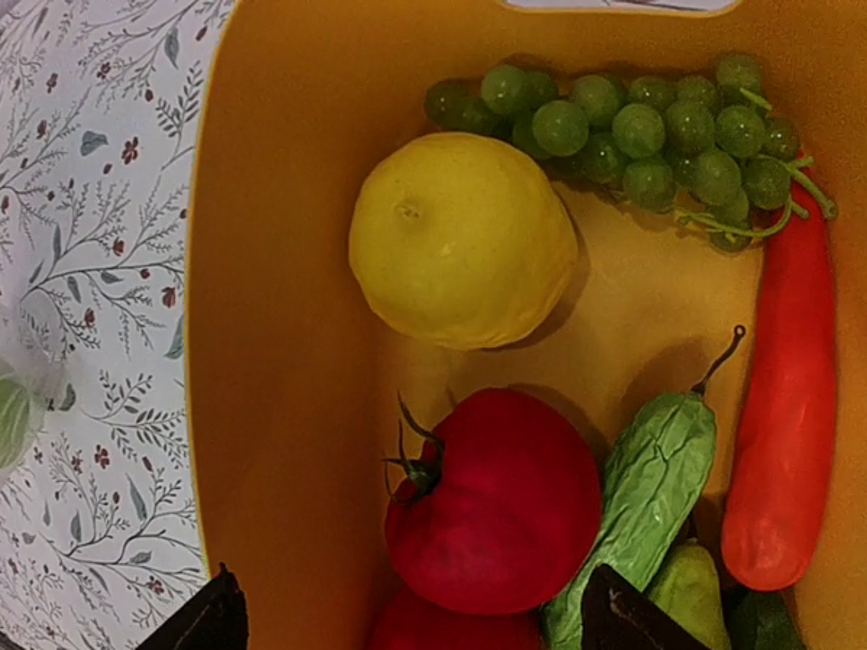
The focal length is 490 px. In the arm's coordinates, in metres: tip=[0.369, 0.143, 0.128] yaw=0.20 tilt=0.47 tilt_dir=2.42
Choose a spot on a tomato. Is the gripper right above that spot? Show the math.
Tomato: pixel (492, 521)
Where the gripper would land: (457, 513)
Gap right in the image: about 0.010 m
Gap up in the image: about -0.002 m
Image right, in the arm's axes = (cos(yaw), sin(yaw)) = (cos(0.20), sin(0.20)) = (0.980, 0.199)
Image up, in the arm's axes = (-sin(yaw), cos(yaw)) = (-0.199, 0.980)
Move = gap right * image right + gap up * image up = 0.010 * (0.980, 0.199) + (-0.002) * (-0.199, 0.980) = (0.010, 0.000) m
Target = tip + move = (0.369, 0.143) + (0.010, 0.000) = (0.379, 0.143) m
Length of the move = sqrt(0.010^2 + 0.000^2) = 0.010 m
Lined up (within 0.02 m)? 0.010 < 0.02, so yes
